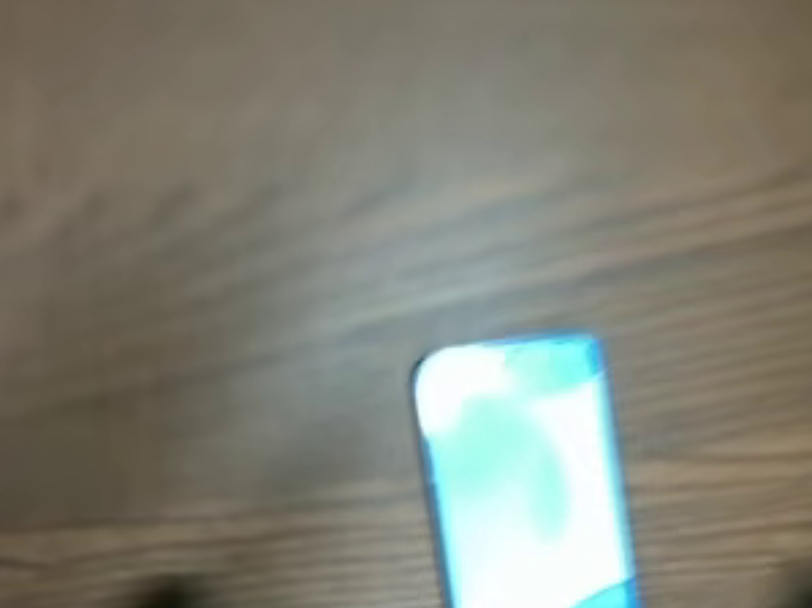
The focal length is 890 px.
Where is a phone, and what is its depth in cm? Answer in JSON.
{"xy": [514, 411], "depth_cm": 35.0}
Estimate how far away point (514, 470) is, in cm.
34.8
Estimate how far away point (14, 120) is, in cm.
32.2
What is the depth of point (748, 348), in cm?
38.8
